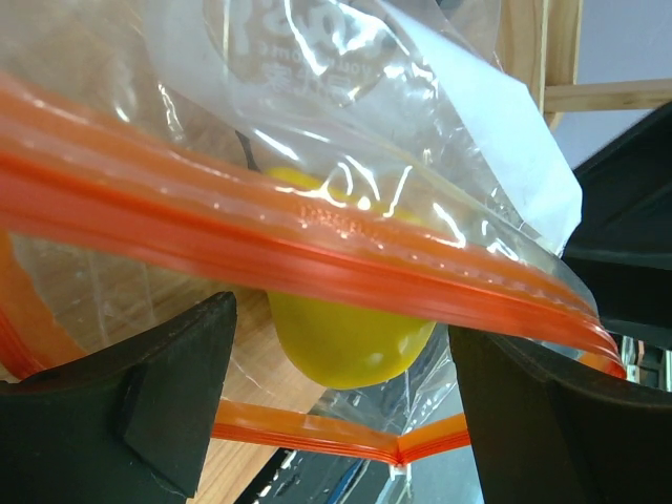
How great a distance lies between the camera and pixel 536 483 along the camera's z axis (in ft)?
0.26

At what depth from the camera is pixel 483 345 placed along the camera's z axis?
0.362 feet

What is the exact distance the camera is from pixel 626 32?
0.54 metres

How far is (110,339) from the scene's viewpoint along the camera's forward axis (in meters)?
0.12

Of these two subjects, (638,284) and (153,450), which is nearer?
(153,450)

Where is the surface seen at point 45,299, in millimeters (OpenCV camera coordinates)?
(-79, 12, 107)

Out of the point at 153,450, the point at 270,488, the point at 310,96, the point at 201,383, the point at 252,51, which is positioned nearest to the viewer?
the point at 153,450

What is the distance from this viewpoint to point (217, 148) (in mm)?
146

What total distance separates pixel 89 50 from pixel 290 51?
0.08m

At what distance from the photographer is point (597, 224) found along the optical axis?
5.52 inches

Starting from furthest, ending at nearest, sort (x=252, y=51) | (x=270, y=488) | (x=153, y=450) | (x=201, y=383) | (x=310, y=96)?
(x=270, y=488) > (x=310, y=96) > (x=252, y=51) > (x=201, y=383) > (x=153, y=450)

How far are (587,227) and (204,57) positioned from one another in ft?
0.47

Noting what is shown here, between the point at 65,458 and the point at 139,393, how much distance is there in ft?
0.06

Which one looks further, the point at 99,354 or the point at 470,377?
the point at 470,377

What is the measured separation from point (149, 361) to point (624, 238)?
14.5 cm

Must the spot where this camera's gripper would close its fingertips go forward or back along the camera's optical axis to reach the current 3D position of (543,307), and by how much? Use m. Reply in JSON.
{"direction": "back", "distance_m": 0.044}

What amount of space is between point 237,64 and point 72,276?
0.298 ft

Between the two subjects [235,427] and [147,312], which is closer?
[147,312]

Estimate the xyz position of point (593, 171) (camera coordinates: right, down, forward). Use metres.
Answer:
(0.092, -0.031, 0.149)

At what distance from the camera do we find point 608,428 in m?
0.06

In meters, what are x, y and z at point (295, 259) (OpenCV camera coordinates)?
(-0.009, 0.001, 0.075)

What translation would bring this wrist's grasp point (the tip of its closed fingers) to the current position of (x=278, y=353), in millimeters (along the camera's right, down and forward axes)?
(-29, 27, 41)

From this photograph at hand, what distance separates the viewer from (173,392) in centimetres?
9.6

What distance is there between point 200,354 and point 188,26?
0.10 metres

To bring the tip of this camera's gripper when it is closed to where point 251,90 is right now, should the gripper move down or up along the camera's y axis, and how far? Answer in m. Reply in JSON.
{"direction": "up", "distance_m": 0.081}

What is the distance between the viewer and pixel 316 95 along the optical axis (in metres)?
0.18

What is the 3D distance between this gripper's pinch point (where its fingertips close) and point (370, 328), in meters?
0.02
